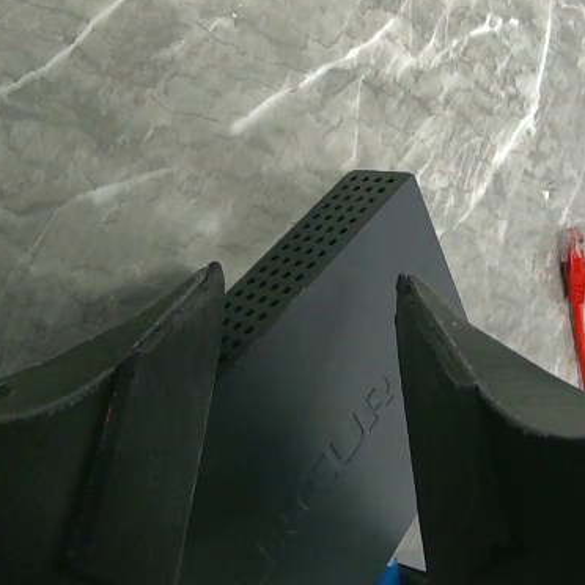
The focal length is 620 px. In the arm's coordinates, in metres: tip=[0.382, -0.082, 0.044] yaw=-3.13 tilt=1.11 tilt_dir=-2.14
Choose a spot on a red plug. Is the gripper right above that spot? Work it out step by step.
Red plug: at (574, 261)
Spot straight below the gripper: (254, 276)
Error right in the image ≈ 0.221 m
Error up in the image ≈ -0.013 m (measured parallel to the ground, though from here the point appears above the landing spot)
Image right, in the arm's axes = (cos(yaw), sin(yaw)) = (cos(-3.13), sin(-3.13)) = (-1.000, -0.012)
Image up, in the arm's axes = (-sin(yaw), cos(yaw)) = (0.012, -1.000)
Move = error right · image right + error up · image up = 0.221 · (-1.000, -0.012) + (-0.013) · (0.012, -1.000) = (-0.221, 0.010) m
New position = tip + move = (0.382, -0.082) + (-0.221, 0.010) = (0.161, -0.072) m
Length of the move = √((-0.221)² + 0.010²) = 0.221 m
Lined up (within 0.02 m)? 0.221 ≥ 0.02, so no
